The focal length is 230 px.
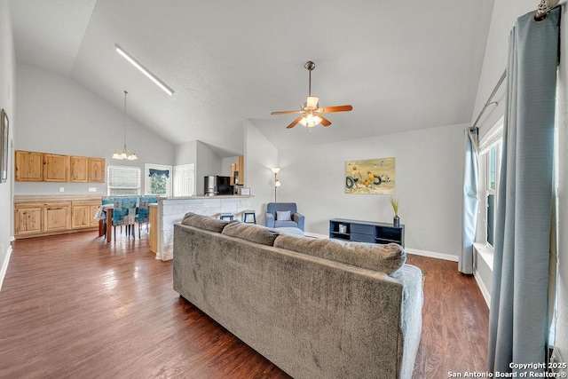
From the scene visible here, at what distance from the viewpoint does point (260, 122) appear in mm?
5453

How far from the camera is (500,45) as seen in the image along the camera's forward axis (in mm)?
2221

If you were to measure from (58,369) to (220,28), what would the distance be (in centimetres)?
406

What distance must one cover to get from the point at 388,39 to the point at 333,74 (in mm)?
896

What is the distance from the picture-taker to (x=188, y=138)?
24.6 feet

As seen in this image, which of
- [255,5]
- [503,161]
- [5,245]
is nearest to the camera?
[503,161]

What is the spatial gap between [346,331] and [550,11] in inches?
72.4

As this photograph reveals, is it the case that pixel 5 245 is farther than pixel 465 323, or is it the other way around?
pixel 5 245

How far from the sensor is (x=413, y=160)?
4.55m

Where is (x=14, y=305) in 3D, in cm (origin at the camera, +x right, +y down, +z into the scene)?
(-284, 123, 242)

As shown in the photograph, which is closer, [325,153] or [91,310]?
[91,310]

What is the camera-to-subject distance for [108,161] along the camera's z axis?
6984 mm

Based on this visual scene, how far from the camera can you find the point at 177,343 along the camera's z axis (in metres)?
1.88

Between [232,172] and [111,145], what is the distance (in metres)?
3.96

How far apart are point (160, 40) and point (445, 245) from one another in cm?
626

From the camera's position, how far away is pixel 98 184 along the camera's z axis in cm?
678

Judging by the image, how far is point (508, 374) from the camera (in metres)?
1.21

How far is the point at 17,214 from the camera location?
5.22 metres

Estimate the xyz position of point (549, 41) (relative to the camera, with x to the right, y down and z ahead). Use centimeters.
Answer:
(125, -70, 108)

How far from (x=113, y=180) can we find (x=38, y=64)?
10.8 feet

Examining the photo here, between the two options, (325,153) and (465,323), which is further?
(325,153)

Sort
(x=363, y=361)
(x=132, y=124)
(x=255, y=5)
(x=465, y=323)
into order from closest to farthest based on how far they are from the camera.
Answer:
1. (x=363, y=361)
2. (x=465, y=323)
3. (x=255, y=5)
4. (x=132, y=124)

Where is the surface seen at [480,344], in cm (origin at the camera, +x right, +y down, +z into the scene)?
(165, 130, 192)
